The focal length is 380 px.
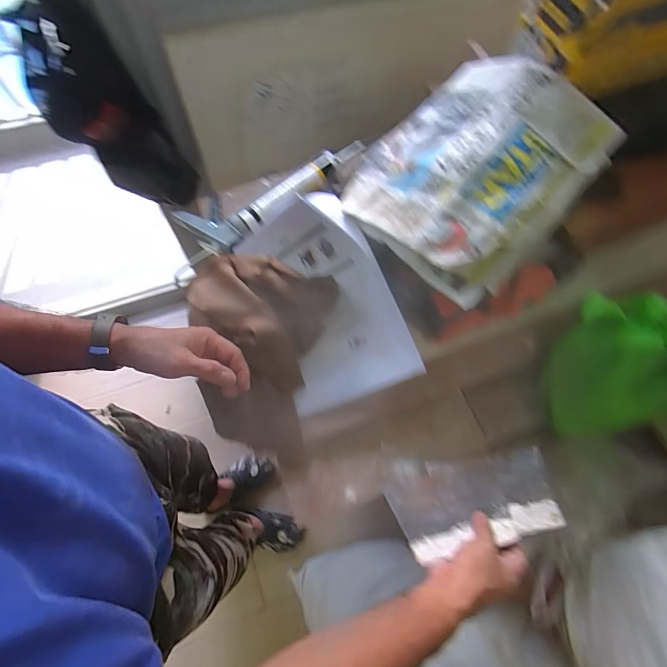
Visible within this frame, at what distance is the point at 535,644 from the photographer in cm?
60.4

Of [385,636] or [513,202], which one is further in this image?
[513,202]

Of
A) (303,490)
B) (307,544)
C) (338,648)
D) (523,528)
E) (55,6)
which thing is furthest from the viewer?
(307,544)

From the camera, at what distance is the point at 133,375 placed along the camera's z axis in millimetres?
1306

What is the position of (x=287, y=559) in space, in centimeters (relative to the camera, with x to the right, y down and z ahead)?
(-13.9, 67.6, 113.7)

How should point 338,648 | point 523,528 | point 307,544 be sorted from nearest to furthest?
point 338,648 → point 523,528 → point 307,544

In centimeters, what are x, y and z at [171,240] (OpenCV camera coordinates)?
(-86.1, -49.5, 201.9)

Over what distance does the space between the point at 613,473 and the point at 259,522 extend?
912mm

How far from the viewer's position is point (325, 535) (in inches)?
46.01

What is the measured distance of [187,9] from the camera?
681mm

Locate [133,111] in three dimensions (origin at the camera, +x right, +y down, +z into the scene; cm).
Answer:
(-40.0, -44.5, 75.9)

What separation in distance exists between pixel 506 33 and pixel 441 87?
0.421 m

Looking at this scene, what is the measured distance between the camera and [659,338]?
45.8cm

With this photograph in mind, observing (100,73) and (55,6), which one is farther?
(100,73)

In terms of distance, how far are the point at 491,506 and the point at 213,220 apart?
0.615 metres

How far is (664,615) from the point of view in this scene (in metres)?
0.447

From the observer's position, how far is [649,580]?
0.482 m

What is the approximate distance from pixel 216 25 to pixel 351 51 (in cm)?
28.3

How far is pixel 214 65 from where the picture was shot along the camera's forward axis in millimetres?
744

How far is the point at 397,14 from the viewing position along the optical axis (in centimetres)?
80.3

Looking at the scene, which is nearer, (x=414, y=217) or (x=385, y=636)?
(x=385, y=636)

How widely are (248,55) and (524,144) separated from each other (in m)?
0.575

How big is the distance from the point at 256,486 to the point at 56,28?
115.2 centimetres
